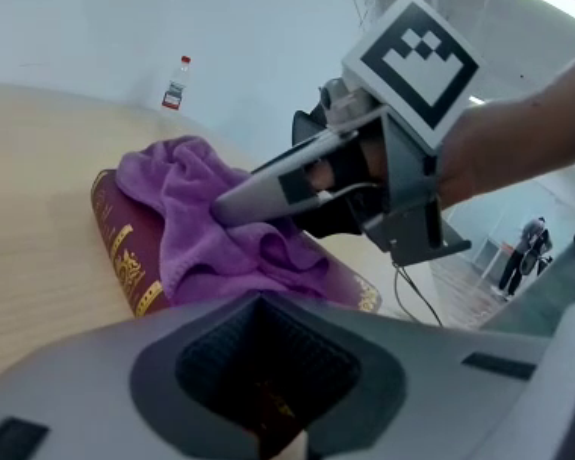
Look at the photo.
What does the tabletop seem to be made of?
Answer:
Light-coloured wood
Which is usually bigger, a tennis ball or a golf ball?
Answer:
A tennis ball
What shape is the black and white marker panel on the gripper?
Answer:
The marker panel is square.
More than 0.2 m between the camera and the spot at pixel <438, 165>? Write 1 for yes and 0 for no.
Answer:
0
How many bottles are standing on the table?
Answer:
One bottle
